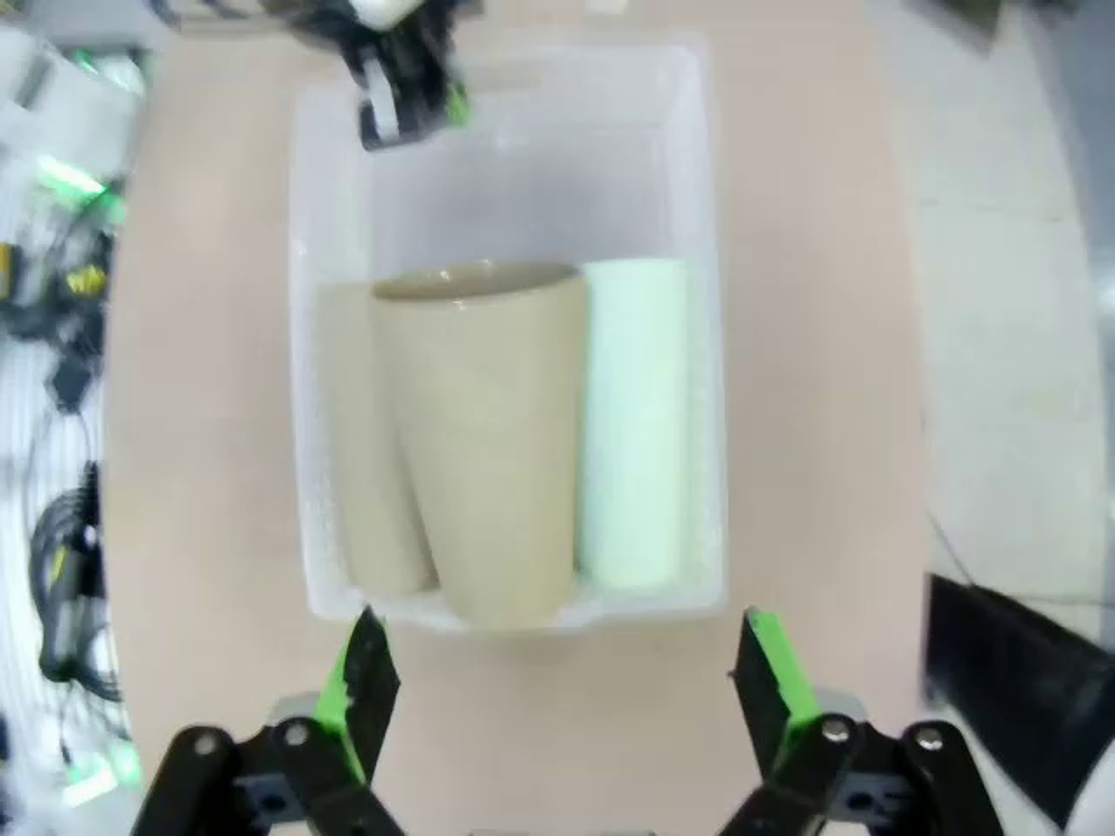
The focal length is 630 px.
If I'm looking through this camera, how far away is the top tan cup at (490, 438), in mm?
242 mm, roughly.
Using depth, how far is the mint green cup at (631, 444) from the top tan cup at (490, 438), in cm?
Just about 7.2 cm.
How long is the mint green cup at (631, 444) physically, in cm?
close to 15.9 cm
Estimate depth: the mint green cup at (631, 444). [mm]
I'd say 283 mm.
